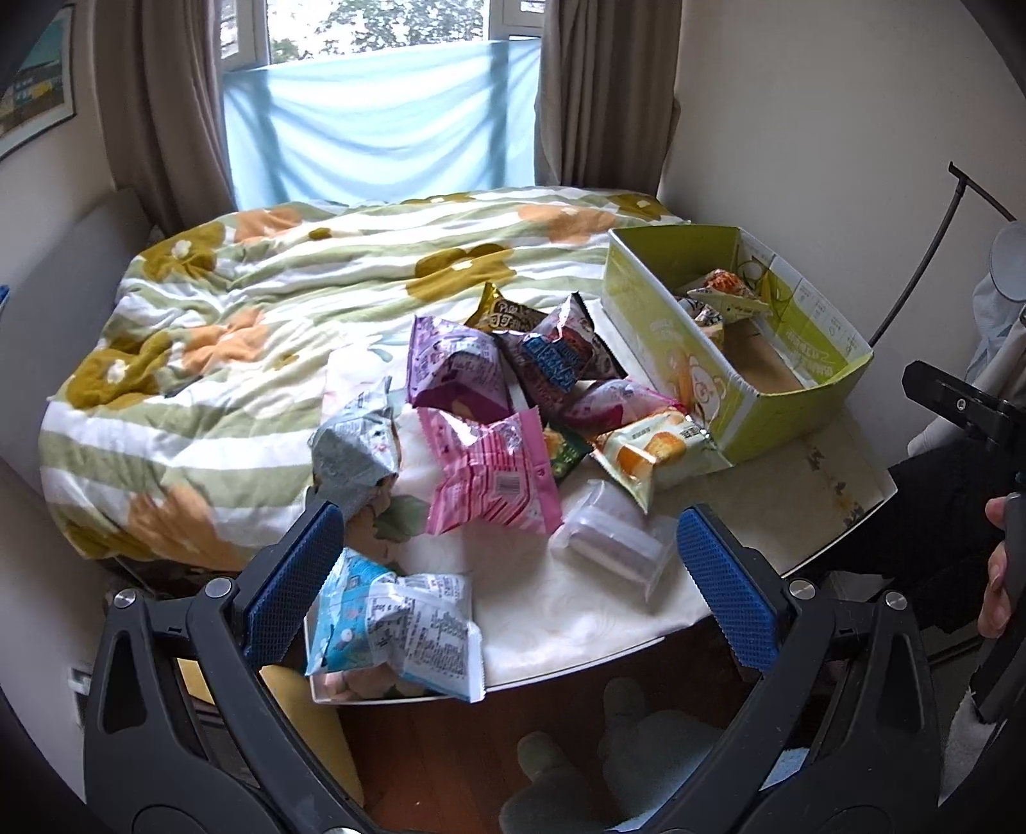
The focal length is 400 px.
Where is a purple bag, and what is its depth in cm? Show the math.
Pixel: (457, 373)
Opposite edges: (408, 357), (506, 382)
Size in pixels = √((506 − 408)² + (382 − 357)²) = 101 px
Actual size ≈ 10.7 cm
Distance = focal length × actual size / size in pixels = 400 × 10.7 / 101 = 42.4 cm
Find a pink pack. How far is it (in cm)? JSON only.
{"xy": [494, 478], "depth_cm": 32.2}
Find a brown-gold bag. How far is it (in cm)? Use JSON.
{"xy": [504, 315], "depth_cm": 47.8}
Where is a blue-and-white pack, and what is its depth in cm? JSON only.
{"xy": [398, 632], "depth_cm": 23.9}
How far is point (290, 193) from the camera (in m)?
1.253
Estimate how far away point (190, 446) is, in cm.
61.3
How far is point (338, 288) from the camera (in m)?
0.948
